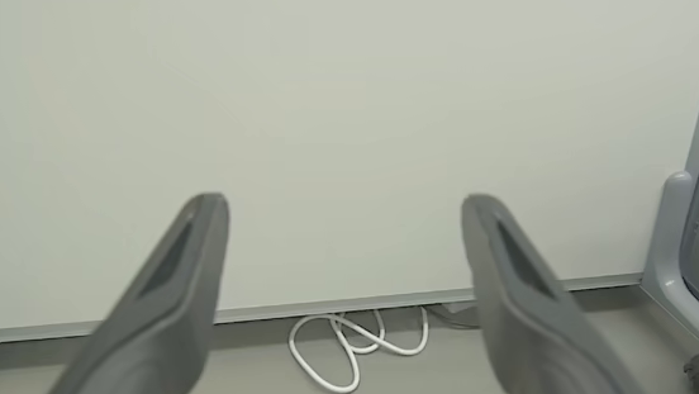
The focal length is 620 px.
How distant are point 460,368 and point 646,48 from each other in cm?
47.1

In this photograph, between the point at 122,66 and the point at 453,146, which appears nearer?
the point at 122,66

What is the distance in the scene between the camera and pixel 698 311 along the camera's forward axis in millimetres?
828

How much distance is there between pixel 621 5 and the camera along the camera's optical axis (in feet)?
2.285

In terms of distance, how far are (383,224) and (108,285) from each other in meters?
0.347

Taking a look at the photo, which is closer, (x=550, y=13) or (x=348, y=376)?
(x=550, y=13)

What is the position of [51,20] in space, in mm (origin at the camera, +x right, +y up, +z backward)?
(-300, 178, -618)

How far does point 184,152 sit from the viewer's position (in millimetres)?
703

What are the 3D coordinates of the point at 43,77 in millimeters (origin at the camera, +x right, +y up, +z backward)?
(-318, 125, -643)

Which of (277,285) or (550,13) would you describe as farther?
(277,285)

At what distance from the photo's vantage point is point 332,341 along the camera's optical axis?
87.2 centimetres

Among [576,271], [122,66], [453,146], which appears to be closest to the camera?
[122,66]

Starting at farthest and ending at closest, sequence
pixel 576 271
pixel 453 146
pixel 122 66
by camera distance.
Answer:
pixel 576 271, pixel 453 146, pixel 122 66

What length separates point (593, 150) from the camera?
2.560 feet

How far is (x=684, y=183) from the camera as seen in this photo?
2.693ft

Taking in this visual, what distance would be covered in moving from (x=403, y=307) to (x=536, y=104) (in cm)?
37.0

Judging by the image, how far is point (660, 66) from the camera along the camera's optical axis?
2.426 feet

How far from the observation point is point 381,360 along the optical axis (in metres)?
0.837

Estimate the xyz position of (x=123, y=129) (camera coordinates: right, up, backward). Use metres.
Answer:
(-0.247, 0.074, -0.681)

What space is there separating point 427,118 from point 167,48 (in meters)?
0.302

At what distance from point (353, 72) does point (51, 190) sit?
0.367m

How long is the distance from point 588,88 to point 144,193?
544 mm

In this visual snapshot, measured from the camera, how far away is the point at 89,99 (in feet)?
2.168
